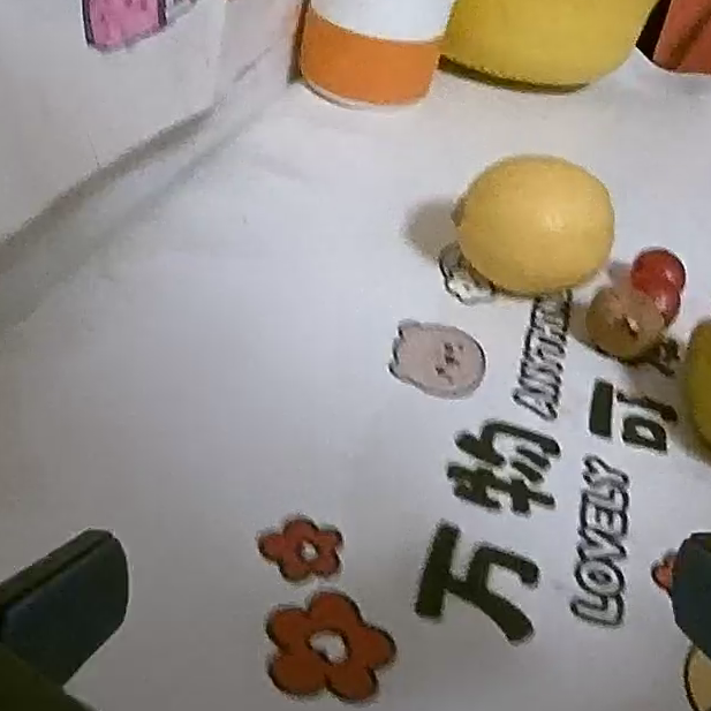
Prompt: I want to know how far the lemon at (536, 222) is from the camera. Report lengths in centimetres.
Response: 31.0 cm

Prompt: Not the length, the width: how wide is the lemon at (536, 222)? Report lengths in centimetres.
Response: 6.0 cm

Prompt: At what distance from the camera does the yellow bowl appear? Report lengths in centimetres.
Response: 48.8 cm

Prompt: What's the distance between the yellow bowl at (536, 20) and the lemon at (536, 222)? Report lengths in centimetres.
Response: 23.5 cm

